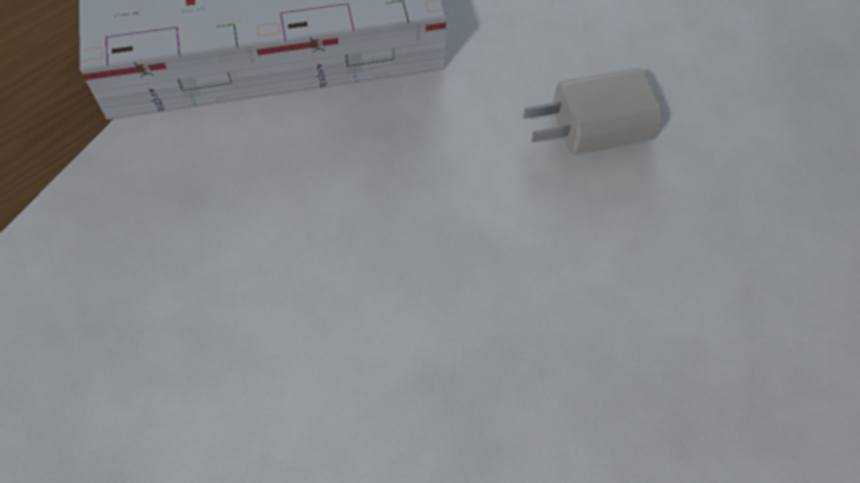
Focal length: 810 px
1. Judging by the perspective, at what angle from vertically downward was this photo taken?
28 deg.
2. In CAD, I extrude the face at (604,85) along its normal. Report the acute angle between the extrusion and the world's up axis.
1 deg.
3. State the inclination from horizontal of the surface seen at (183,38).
0 deg.
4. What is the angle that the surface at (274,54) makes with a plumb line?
0 deg.
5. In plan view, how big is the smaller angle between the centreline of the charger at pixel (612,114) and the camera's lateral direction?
13 deg.
